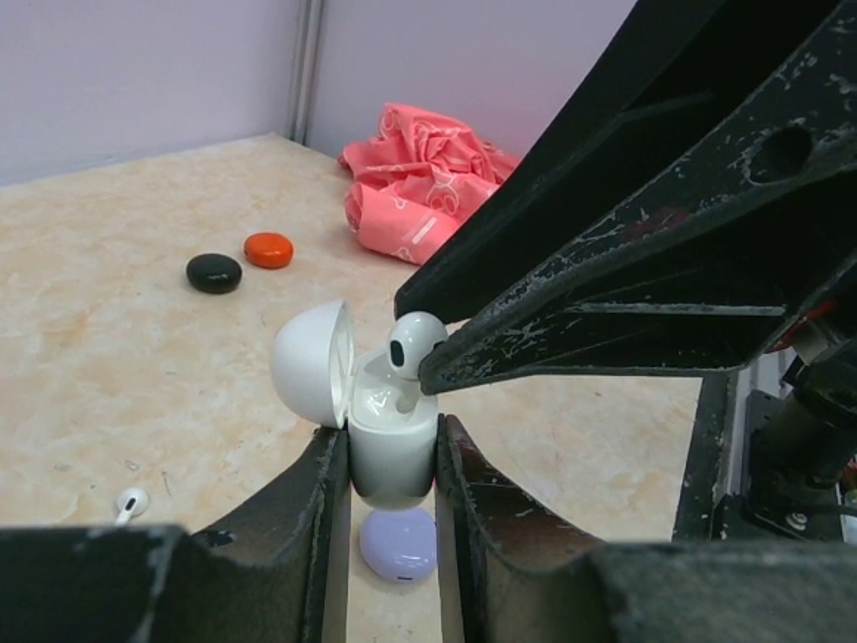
In terms of depth, which comes first from the camera: the lilac disc or the white charging case? the white charging case
For my lab report, what is the width of the white earbud at <416, 335>? 1.0 centimetres
Actual length of the white earbud at <416, 335>, please. 1.5 centimetres
what is distance of the white earbud at <416, 335> to the camera 13.1 centimetres
